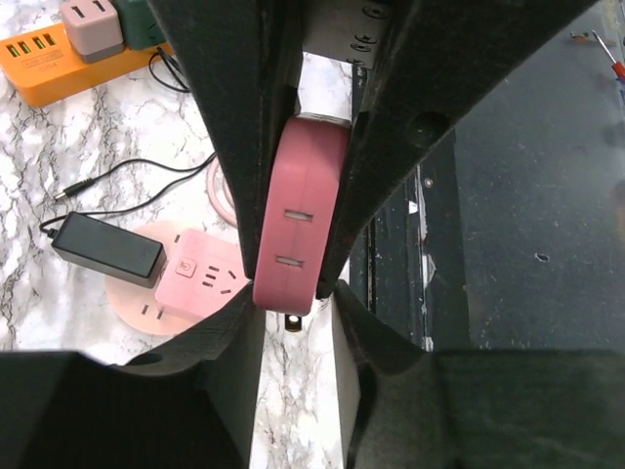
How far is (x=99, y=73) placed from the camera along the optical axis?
369mm

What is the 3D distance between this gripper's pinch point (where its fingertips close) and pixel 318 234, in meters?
0.057

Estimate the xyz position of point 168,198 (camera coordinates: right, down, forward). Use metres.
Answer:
(-0.145, -0.040, 0.376)

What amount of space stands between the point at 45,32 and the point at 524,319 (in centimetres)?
60.8

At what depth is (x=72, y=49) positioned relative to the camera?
0.349 meters

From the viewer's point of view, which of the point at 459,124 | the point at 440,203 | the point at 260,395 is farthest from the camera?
the point at 459,124

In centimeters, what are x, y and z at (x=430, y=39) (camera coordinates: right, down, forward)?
(1.7, -3.0, 5.6)

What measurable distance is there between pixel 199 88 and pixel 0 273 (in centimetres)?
34.1

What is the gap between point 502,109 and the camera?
22.71 inches

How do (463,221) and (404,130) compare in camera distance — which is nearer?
(404,130)

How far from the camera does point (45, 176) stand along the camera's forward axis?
344mm

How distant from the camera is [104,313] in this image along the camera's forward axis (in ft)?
1.086

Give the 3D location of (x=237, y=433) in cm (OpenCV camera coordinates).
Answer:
(-1.9, 4.6, 9.1)

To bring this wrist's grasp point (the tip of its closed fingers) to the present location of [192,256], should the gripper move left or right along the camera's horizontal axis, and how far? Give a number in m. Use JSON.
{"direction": "left", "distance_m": 0.084}

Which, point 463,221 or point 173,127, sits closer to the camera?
point 173,127

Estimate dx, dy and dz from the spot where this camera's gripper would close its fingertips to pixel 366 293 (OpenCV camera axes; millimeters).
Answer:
(63, 42, 278)

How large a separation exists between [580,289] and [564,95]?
33.5cm

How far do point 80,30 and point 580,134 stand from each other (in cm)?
70.5

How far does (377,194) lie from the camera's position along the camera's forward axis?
0.093m

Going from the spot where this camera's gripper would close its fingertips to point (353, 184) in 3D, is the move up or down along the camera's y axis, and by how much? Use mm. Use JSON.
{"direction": "up", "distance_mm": 32}

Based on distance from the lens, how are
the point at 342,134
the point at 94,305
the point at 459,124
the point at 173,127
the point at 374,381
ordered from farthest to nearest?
the point at 459,124
the point at 173,127
the point at 94,305
the point at 342,134
the point at 374,381

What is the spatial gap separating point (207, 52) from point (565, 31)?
2.813 feet

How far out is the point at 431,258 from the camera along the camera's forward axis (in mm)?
461

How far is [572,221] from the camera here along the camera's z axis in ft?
1.851

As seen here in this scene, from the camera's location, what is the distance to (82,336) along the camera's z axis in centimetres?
32.1

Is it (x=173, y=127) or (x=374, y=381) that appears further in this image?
(x=173, y=127)

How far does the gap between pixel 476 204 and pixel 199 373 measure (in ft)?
1.663
